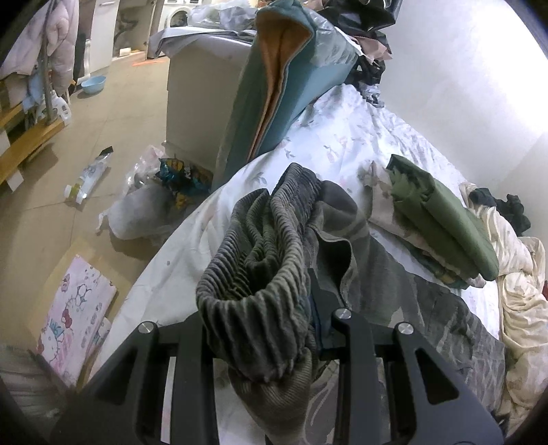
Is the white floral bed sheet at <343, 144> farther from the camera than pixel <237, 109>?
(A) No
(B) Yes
(B) Yes
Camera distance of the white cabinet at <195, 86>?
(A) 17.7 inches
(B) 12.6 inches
(A) 17.7 inches
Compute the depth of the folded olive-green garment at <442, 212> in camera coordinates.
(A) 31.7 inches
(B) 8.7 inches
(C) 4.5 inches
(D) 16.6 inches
(B) 8.7 inches
